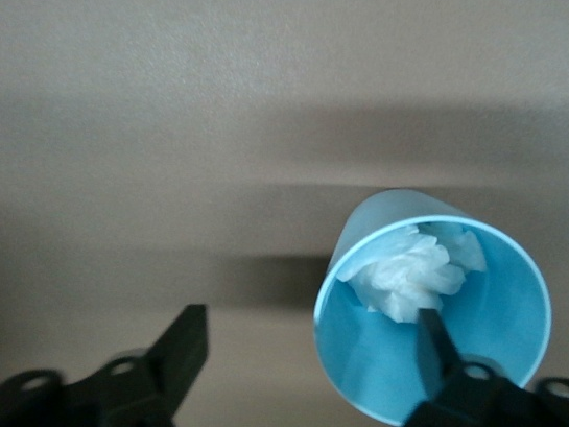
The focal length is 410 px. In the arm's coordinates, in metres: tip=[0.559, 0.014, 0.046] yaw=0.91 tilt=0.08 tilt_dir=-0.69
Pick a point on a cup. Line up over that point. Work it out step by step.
Cup: at (497, 317)
Where the gripper would land: (318, 283)
Gap right in the image ≈ 0.074 m
Gap up in the image ≈ 0.008 m (as if seen from straight overhead; perspective puts the point's pixel below the landing spot)
Image right, in the arm's axes = (cos(yaw), sin(yaw)) = (cos(0.91), sin(0.91)) = (0.614, 0.790)
Image up, in the arm's axes = (-sin(yaw), cos(yaw)) = (-0.790, 0.614)
Move = gap right × image right + gap up × image up = 0.074 × (0.614, 0.790) + 0.008 × (-0.790, 0.614) = (0.039, 0.063) m
Target = tip + move = (0.559, 0.014) + (0.039, 0.063) = (0.598, 0.077) m
Distance to move = √(0.039² + 0.063²) = 0.074 m
Already lined up (within 0.02 m)? 0.074 ≥ 0.02, so no
